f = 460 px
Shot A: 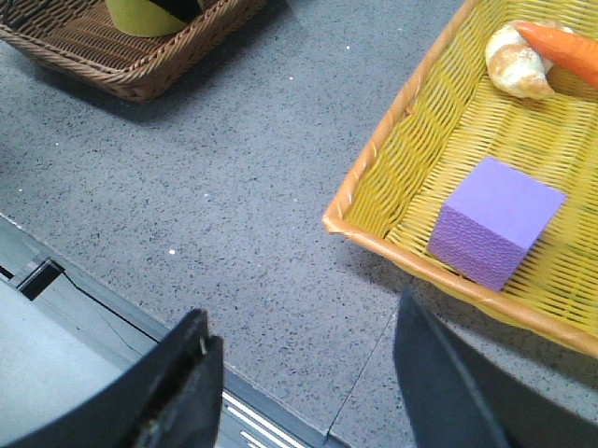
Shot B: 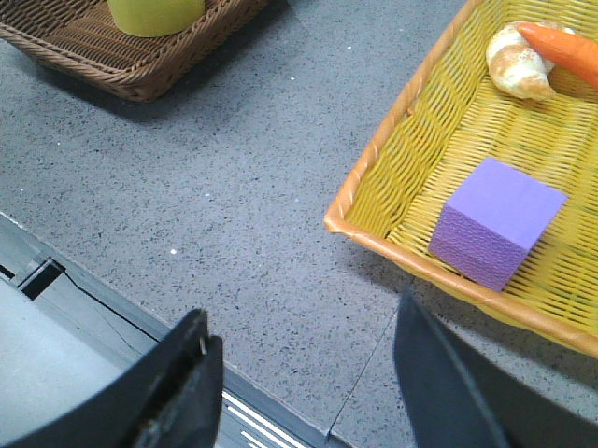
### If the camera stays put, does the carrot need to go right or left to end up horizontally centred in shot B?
Left.

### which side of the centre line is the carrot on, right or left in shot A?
Right.

